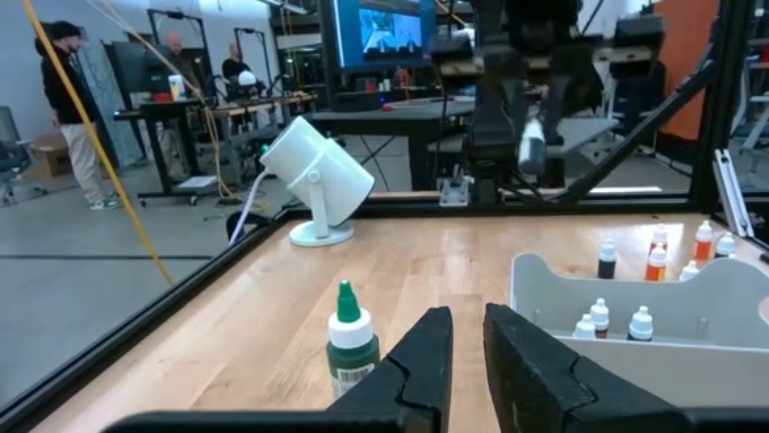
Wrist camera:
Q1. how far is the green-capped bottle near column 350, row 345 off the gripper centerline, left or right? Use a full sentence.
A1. The side-to-side move that centers the gripper on the green-capped bottle near column 350, row 345 is 5.6 cm left.

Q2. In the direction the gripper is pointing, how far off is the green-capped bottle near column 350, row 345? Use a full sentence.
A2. In the gripper's forward direction, the gap from the tips to the green-capped bottle near column 350, row 345 measures 12.6 cm.

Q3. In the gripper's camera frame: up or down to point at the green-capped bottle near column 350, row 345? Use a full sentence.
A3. In the wrist camera frame, the gripper points at the green-capped bottle near column 350, row 345 by going down.

